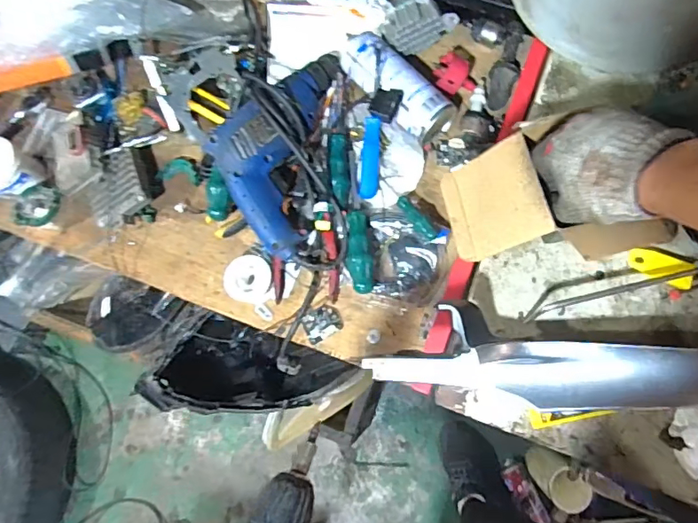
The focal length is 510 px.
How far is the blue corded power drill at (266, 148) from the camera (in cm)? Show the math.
Edge pixels: (326, 55), (282, 260)
Physical size across the view ~ 25.2 cm
Size in the image = sqrt((326 - 282)**2 + (260 - 55)**2) = 210 px
Distance = focal length * physical size / size in the image = 510 * 25.2 / 210 = 61.2 cm
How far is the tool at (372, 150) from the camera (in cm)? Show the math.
Edge pixels: (389, 89), (361, 198)
Physical size across the view ~ 14.0 cm
Size in the image = sqrt((389 - 361)**2 + (198 - 89)**2) = 113 px
Distance = focal length * physical size / size in the image = 510 * 14.0 / 113 = 63.2 cm
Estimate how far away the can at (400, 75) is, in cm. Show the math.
Edge pixels: (347, 40), (442, 128)
Physical size across the view ~ 16.8 cm
Size in the image = sqrt((442 - 347)**2 + (128 - 40)**2) = 129 px
Distance = focal length * physical size / size in the image = 510 * 16.8 / 129 = 66.4 cm
